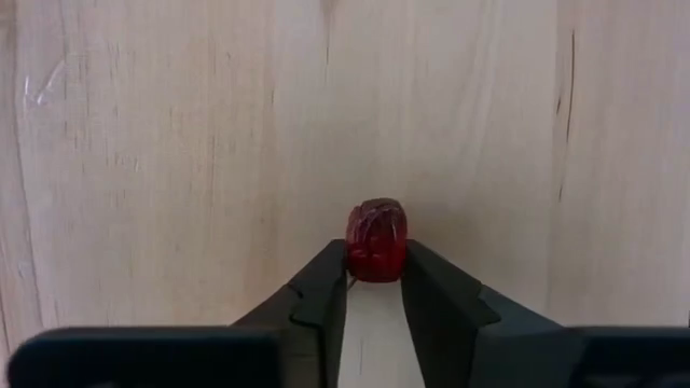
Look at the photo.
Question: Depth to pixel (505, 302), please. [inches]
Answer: about 2.6 inches

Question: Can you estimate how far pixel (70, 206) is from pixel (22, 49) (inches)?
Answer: about 1.9 inches

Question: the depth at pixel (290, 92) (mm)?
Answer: about 107 millimetres

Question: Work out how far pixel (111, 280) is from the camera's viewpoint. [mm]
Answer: about 111 millimetres

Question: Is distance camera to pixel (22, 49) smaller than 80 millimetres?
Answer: no

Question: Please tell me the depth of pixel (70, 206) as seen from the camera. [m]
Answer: about 0.108 metres

